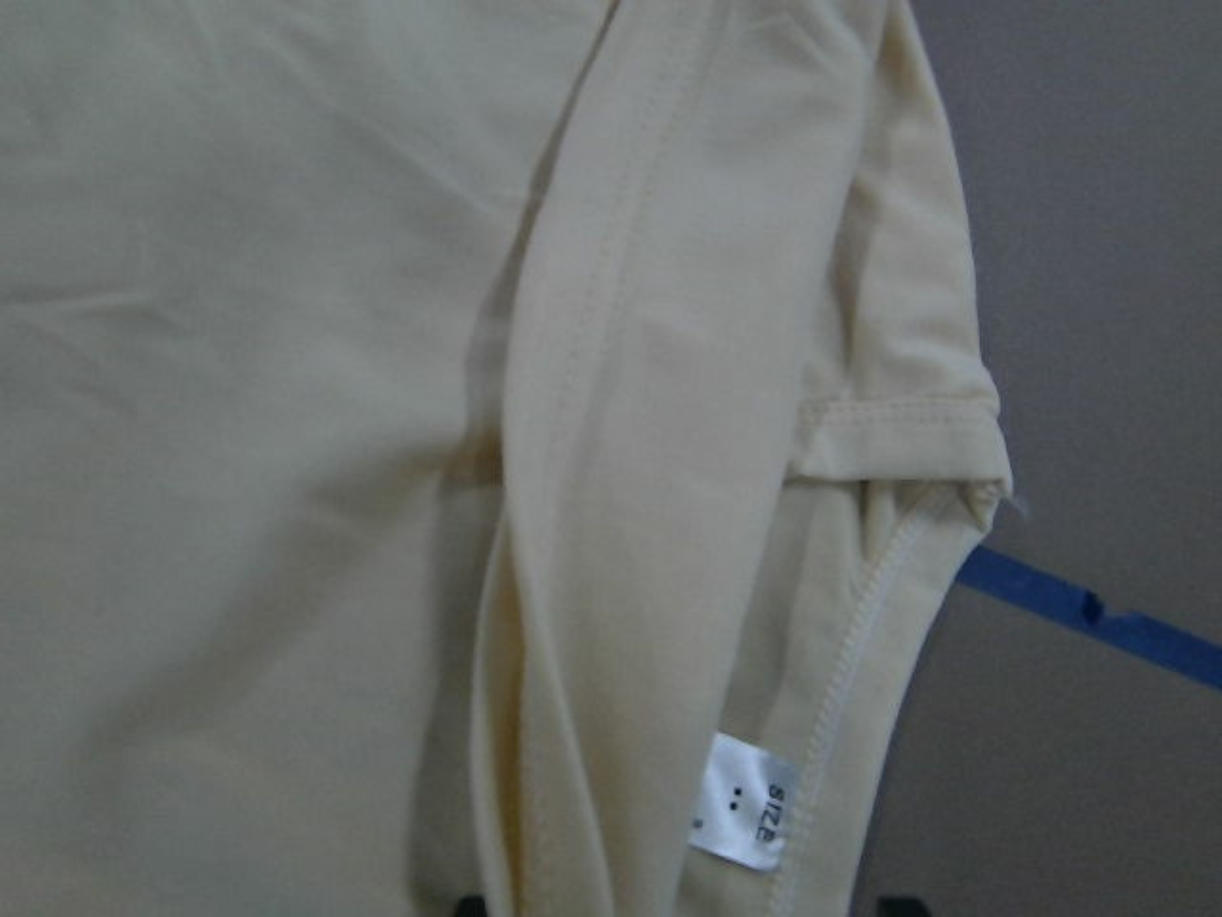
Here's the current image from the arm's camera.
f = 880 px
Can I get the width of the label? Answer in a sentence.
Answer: My estimate is 1.7 cm.
